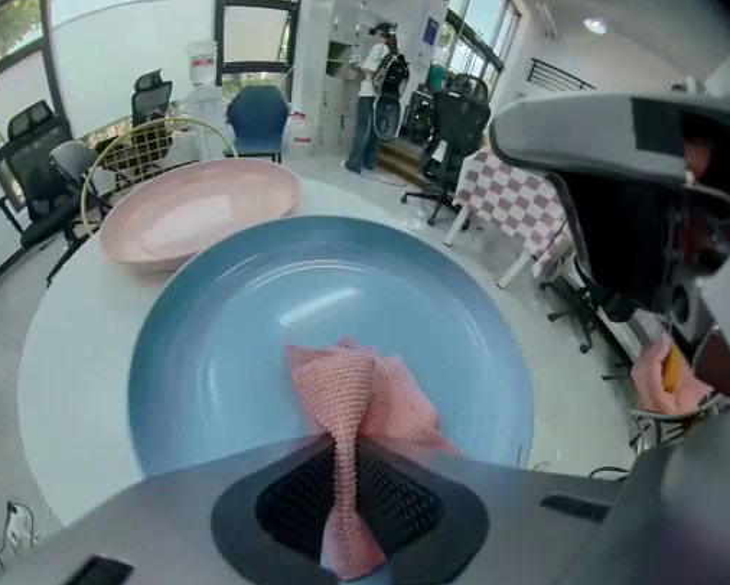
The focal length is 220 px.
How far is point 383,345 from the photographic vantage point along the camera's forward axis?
0.149m

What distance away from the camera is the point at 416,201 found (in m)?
2.108

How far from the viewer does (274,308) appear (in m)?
0.143

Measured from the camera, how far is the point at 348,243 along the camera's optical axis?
16.5 centimetres

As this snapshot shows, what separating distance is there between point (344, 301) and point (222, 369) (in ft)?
0.322

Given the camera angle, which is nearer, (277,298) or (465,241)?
(277,298)

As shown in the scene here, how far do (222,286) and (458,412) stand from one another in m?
0.186

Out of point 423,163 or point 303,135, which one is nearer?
point 423,163

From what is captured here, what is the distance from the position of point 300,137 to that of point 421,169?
57.08 inches

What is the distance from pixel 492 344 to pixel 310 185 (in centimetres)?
32.2

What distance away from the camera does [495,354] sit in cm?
14.7

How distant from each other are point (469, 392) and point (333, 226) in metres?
0.156

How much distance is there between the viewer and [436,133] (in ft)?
5.120

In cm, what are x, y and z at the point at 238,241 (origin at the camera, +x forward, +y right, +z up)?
(13.9, -8.7, 3.8)

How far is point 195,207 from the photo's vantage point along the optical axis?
24.5 cm

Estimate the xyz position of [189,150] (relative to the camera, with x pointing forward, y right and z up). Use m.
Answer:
(1.710, -1.753, 1.563)

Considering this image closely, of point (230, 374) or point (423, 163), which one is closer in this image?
point (230, 374)

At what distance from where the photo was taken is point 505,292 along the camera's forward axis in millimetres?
1491

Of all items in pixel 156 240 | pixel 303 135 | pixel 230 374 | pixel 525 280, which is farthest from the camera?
pixel 303 135

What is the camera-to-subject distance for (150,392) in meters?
0.085

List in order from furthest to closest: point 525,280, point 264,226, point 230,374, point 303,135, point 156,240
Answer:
point 303,135
point 525,280
point 156,240
point 264,226
point 230,374

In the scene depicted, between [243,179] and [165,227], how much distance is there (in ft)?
0.428

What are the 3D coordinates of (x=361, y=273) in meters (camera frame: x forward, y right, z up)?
(0.165, -0.003, 0.014)
